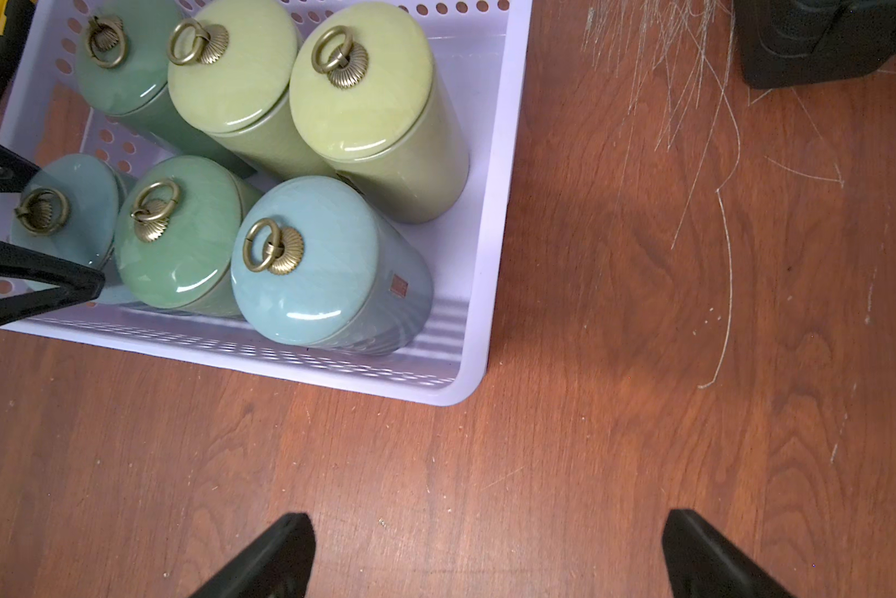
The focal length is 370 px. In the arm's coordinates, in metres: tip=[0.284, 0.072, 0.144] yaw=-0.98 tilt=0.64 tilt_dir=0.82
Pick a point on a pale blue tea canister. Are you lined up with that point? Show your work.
Pale blue tea canister: at (66, 199)
Going straight down, the gripper lands at: (530, 449)
Gap right in the picture ≈ -0.244 m
Gap up in the picture ≈ 0.128 m
Picture right, in the arm's axes = (cos(yaw), sin(yaw)) = (cos(-0.98), sin(-0.98)) = (0.557, -0.830)
Picture up, in the arm's axes = (-sin(yaw), cos(yaw)) = (0.830, 0.557)
Move = gap right · picture right + gap up · picture up = -0.244 · (0.557, -0.830) + 0.128 · (0.830, 0.557) = (-0.030, 0.274) m
Goal = tip + move = (0.284, 0.072) + (-0.030, 0.274) = (0.254, 0.346) m
Length of the move = √((-0.030)² + 0.274²) = 0.276 m
Lined up (within 0.02 m)? 0.276 ≥ 0.02, so no
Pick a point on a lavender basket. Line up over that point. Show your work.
Lavender basket: at (482, 239)
Going straight down, the gripper lands at: (530, 449)
Gap right in the picture ≈ -0.014 m
Gap up in the picture ≈ 0.095 m
Picture right, in the arm's axes = (cos(yaw), sin(yaw)) = (cos(-0.98), sin(-0.98)) = (0.557, -0.830)
Picture up, in the arm's axes = (-sin(yaw), cos(yaw)) = (0.830, 0.557)
Move = gap right · picture right + gap up · picture up = -0.014 · (0.557, -0.830) + 0.095 · (0.830, 0.557) = (0.071, 0.065) m
Goal = tip + move = (0.284, 0.072) + (0.071, 0.065) = (0.355, 0.137) m
Length of the move = √(0.071² + 0.065²) = 0.096 m
Lined up to begin with (within 0.02 m)? 0.096 ≥ 0.02, so no
